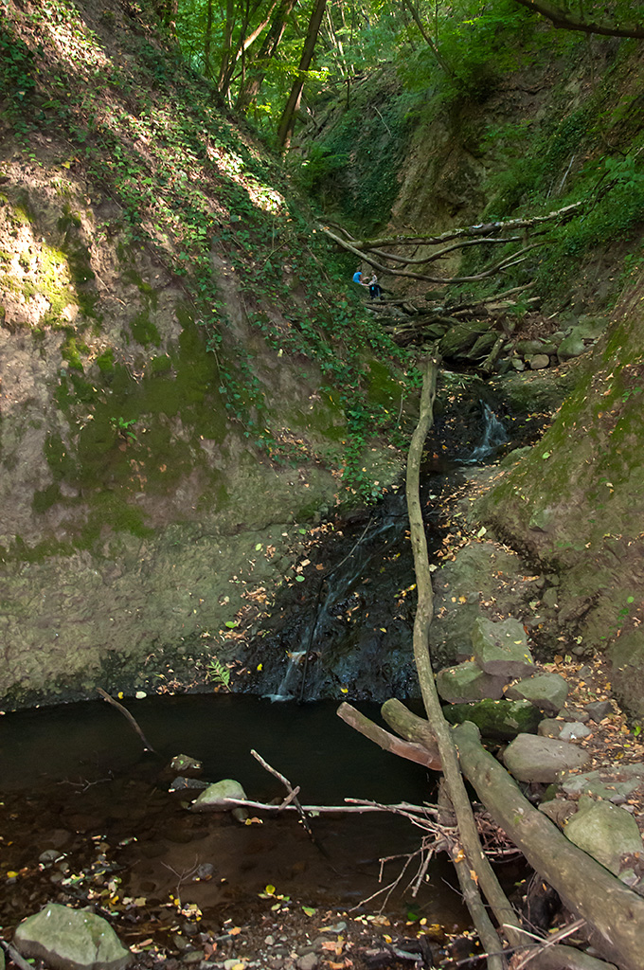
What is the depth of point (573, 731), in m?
4.887
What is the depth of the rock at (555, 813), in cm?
410.2
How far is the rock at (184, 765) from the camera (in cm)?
558.6
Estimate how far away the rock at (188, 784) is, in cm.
530.1
